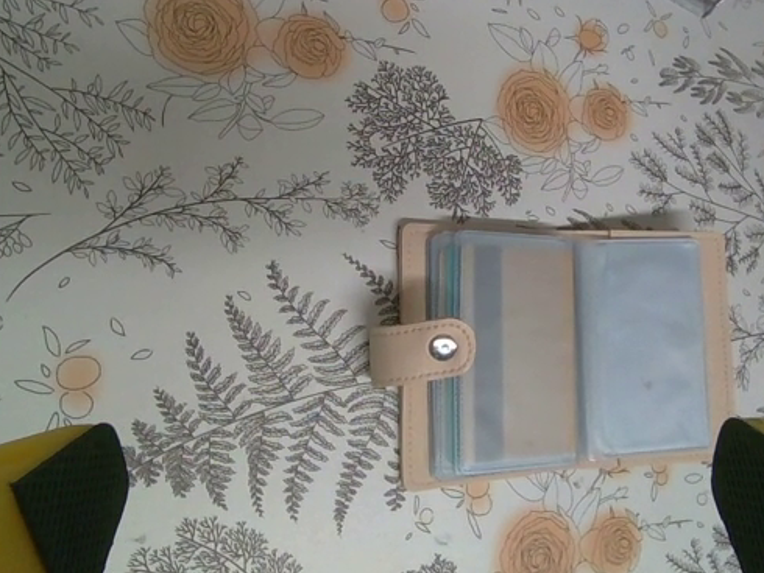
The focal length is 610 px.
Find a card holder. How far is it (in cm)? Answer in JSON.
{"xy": [548, 348], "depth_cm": 25.4}
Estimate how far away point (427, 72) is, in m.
0.260
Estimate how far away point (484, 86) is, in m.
0.270
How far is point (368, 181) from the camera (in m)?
0.243
